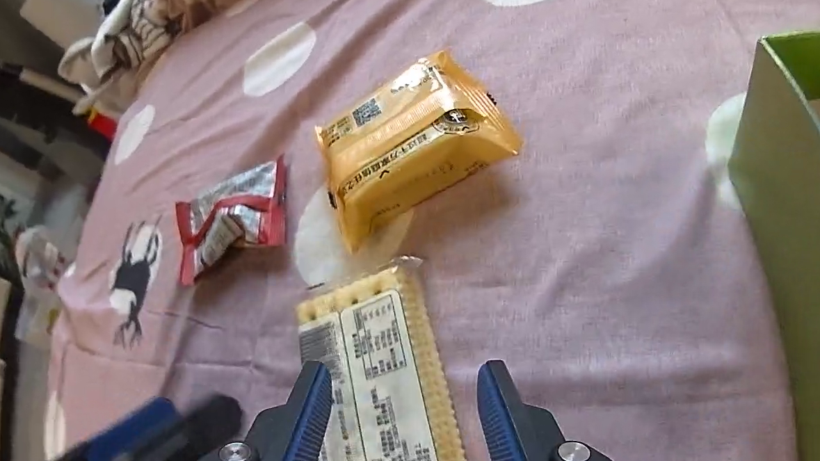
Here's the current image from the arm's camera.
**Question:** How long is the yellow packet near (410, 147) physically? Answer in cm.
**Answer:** 8.4

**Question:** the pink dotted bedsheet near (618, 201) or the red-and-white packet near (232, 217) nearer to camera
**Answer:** pink dotted bedsheet

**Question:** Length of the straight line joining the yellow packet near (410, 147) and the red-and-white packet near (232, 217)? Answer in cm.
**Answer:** 10.9

